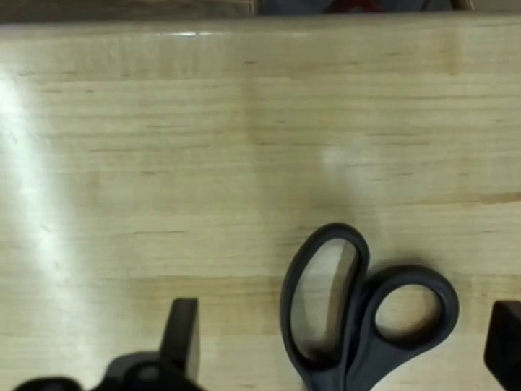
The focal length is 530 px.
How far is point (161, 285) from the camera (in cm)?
22.2
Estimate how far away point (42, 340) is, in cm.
23.0
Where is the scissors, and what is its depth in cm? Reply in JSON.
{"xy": [342, 376], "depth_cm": 22.2}
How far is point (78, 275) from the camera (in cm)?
22.2
